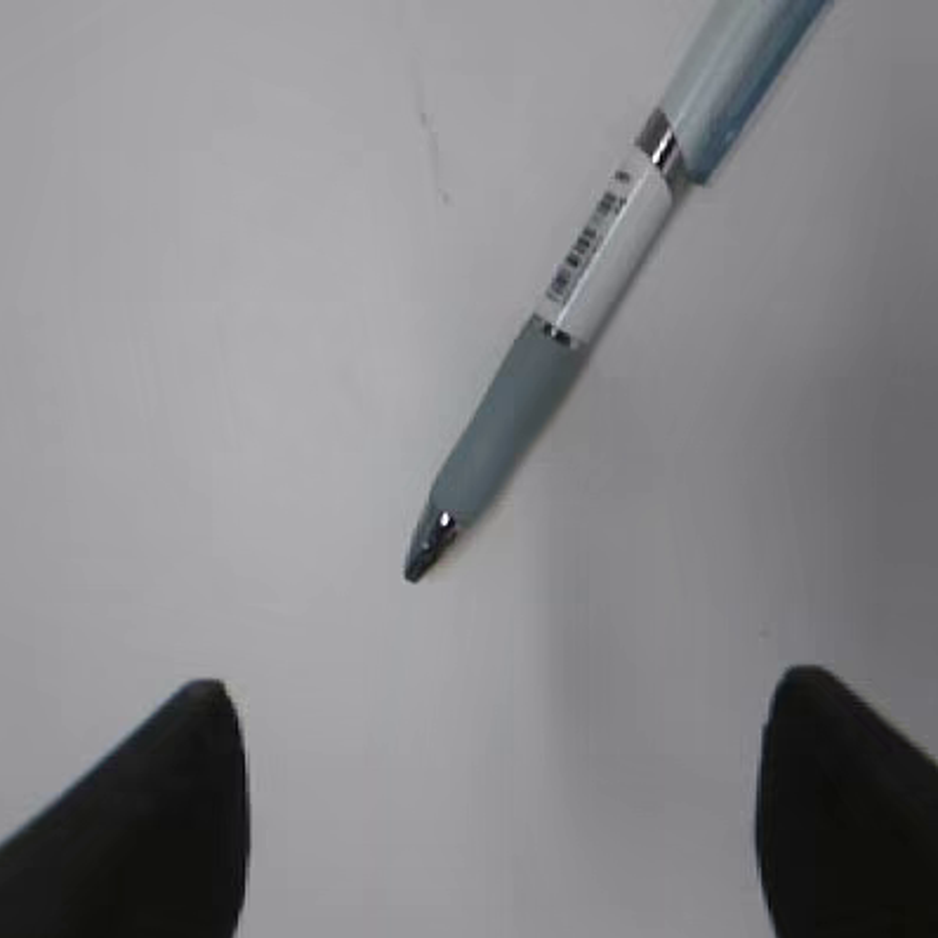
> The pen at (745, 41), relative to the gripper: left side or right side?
My answer: right.
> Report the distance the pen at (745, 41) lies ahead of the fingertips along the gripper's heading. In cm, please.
That'd be 10.4 centimeters.
